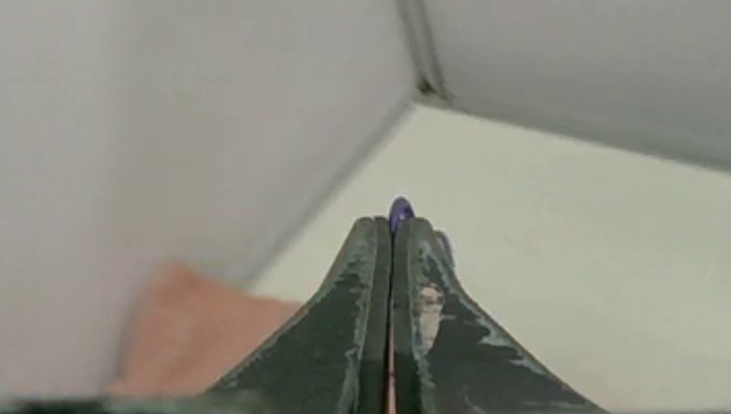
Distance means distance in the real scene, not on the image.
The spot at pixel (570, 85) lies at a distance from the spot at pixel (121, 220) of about 55.4 centimeters.
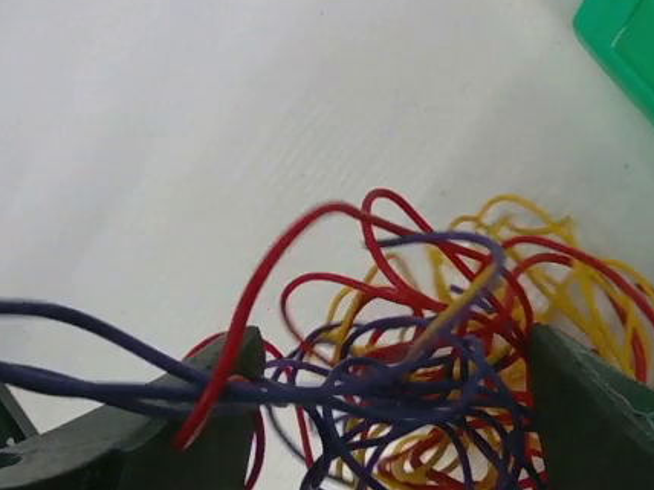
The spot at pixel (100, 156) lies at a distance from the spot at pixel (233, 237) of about 8.7 centimeters.
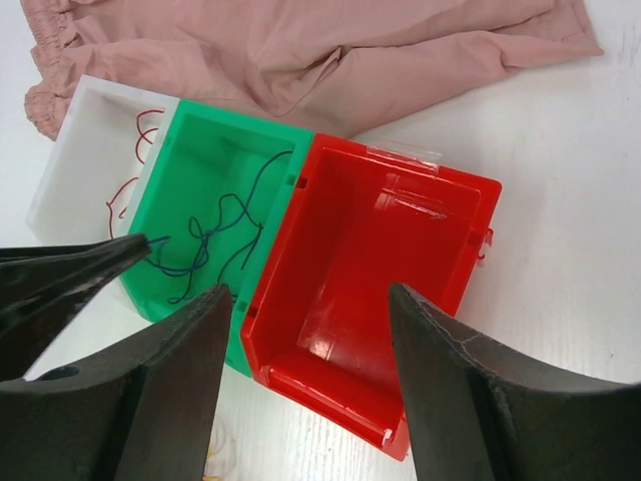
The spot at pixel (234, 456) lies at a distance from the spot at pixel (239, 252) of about 17.0 centimeters.
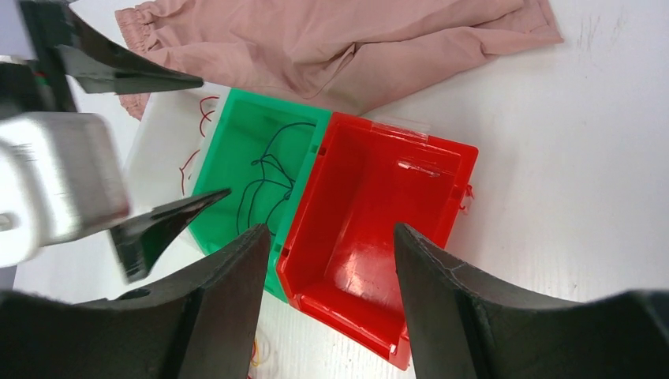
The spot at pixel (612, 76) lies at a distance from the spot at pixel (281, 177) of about 31.6 centimeters.
